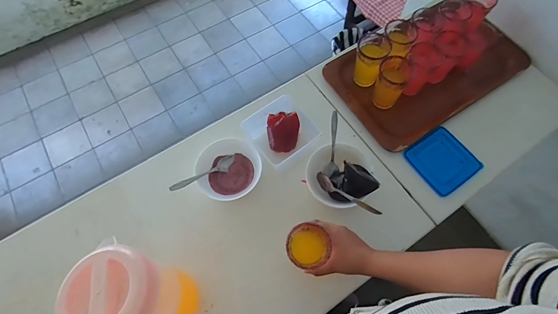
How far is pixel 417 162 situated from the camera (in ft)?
2.375

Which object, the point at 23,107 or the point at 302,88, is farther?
the point at 23,107

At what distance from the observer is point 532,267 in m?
0.335

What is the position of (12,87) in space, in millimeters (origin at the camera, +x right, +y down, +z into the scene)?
(-1446, -379, 1745)

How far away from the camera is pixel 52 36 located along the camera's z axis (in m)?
1.912

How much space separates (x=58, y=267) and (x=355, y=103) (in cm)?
75.6

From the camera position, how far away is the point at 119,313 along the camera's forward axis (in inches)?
16.61

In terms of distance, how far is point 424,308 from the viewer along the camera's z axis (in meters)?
0.263

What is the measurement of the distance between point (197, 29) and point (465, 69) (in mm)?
1553

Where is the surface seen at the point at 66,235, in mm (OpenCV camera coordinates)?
(-451, 166, 688)

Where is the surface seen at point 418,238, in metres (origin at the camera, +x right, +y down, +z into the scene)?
(0.310, 0.179, 0.686)

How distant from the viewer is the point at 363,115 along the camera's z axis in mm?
772

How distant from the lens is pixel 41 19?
179.3 centimetres

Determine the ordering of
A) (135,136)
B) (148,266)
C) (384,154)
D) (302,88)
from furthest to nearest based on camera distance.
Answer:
(135,136) > (302,88) > (384,154) > (148,266)

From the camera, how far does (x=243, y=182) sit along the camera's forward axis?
2.297ft

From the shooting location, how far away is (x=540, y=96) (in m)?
0.808

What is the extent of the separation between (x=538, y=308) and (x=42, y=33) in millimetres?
2388

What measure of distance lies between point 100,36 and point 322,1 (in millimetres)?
1380

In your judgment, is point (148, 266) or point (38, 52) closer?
point (148, 266)

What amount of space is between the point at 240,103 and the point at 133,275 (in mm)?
1313

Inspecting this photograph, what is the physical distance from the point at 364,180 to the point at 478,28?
0.543 meters

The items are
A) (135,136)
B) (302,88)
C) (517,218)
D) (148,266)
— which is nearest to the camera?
(148,266)
